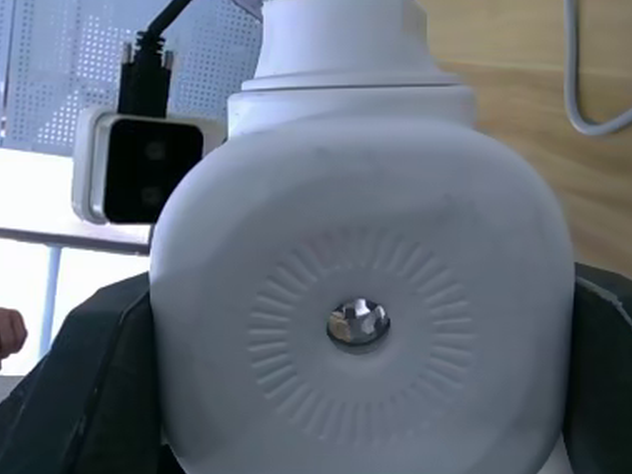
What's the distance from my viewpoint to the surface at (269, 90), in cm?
about 9.1 centimetres
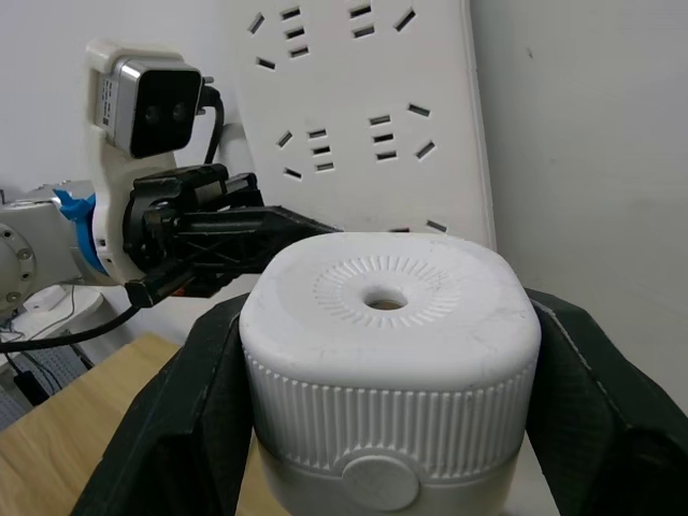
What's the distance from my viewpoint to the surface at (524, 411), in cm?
about 7.2 centimetres
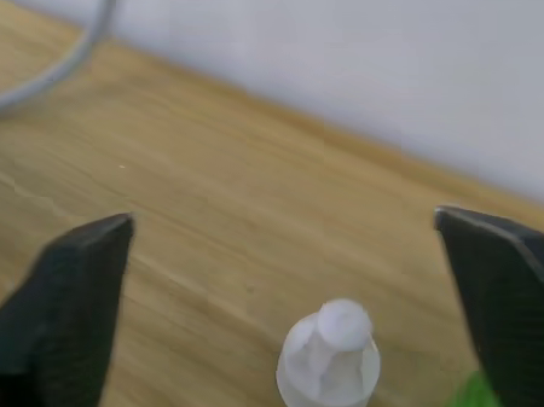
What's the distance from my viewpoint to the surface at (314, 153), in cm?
about 21.0 centimetres
